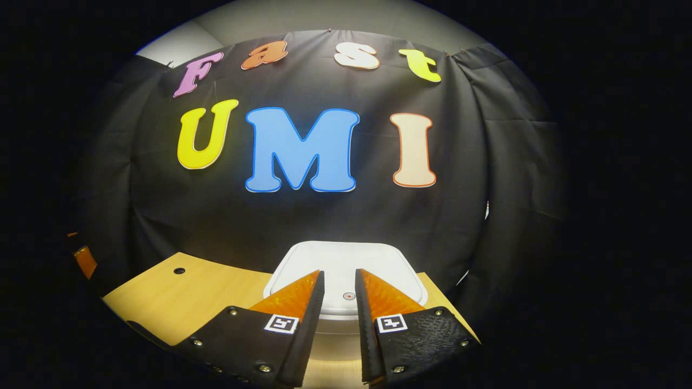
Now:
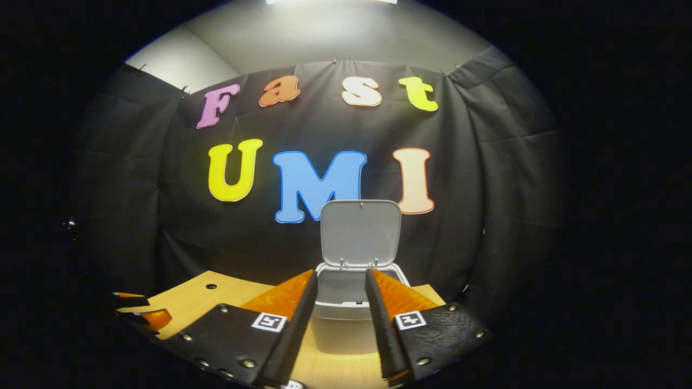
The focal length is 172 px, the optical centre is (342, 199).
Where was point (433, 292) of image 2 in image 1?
[428, 282]
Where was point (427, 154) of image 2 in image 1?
[429, 122]
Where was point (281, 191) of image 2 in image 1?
[254, 153]
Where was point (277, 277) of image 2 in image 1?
[250, 259]
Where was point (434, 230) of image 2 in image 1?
[434, 210]
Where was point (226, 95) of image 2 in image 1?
[208, 63]
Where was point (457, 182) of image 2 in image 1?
[460, 157]
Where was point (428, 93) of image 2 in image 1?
[430, 65]
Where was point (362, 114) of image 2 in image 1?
[356, 75]
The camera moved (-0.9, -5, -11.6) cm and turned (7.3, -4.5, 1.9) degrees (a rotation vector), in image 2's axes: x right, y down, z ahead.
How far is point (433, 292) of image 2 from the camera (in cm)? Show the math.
Match in image 1: (428, 282)
Lens distortion: too large to triangulate
Depth by eye ≈ 57.0 cm
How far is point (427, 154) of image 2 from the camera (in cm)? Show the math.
Match in image 1: (429, 122)
Lens distortion: too large to triangulate
Depth by eye ≈ 64.5 cm
